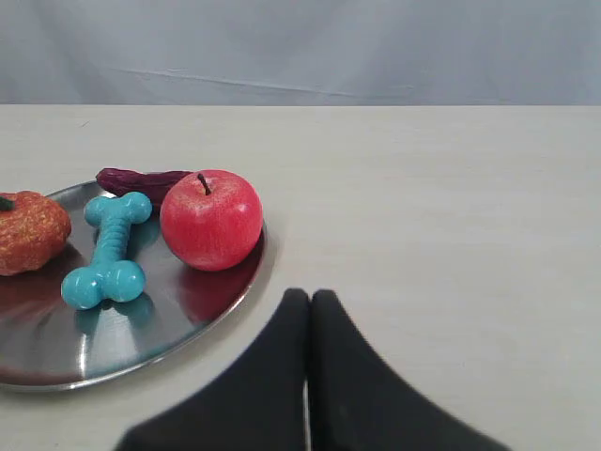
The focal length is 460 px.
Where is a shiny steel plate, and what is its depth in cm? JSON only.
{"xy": [122, 342], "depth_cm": 33.1}
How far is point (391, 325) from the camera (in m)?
0.34
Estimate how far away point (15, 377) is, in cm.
30.7
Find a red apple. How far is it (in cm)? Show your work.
Location: (211, 219)
Opposite edges: (211, 169), (211, 271)
Span in pixels = 271 − 169 = 102 px
Real span ≈ 8.4 cm
Distance from the camera = focal length × real span / span in pixels = 460 × 8.4 / 102 = 37.9 cm
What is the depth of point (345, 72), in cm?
94.2
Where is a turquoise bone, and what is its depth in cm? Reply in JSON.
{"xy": [108, 253], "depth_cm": 37.8}
